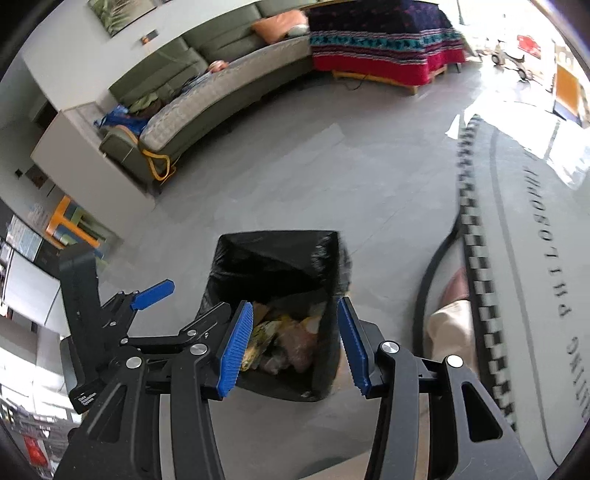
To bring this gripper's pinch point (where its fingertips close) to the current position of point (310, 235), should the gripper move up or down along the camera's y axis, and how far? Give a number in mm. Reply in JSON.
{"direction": "up", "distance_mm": 65}

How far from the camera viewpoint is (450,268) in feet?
1.730

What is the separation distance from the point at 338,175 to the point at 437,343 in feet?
2.269

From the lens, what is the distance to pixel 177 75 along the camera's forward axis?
1.181 meters

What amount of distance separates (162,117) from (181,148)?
0.262 meters

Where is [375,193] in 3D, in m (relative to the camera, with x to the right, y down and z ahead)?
(0.282, -0.194, 0.746)

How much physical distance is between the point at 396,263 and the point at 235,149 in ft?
3.596

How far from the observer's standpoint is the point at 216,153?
1.292m

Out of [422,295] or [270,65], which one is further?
[270,65]

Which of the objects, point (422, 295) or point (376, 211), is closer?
point (422, 295)

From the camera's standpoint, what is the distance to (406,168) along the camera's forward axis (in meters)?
0.755

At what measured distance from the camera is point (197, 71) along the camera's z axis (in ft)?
4.007

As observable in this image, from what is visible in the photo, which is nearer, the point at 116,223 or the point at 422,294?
the point at 422,294

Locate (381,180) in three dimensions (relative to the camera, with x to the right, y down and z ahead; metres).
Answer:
(0.314, -0.250, 0.765)

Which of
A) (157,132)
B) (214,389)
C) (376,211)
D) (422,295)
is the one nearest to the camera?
(214,389)

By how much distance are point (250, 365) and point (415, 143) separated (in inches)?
39.57

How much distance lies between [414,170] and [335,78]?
121.1cm

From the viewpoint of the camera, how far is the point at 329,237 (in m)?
0.465

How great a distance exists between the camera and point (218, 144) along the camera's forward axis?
1.345 metres

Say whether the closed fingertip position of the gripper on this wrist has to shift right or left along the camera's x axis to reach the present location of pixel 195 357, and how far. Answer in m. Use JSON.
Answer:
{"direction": "left", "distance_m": 0.036}

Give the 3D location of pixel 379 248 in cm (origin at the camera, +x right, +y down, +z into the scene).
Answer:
(24.9, 0.0, 64.3)

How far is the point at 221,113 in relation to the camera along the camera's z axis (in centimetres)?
123.1

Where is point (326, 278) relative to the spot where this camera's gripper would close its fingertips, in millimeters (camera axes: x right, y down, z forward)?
(64, 24, 330)

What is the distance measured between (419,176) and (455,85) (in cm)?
112.4

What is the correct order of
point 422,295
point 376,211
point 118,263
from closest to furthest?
point 422,295 < point 376,211 < point 118,263

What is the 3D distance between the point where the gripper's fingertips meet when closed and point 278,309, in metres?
0.491

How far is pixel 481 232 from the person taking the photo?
0.556 feet
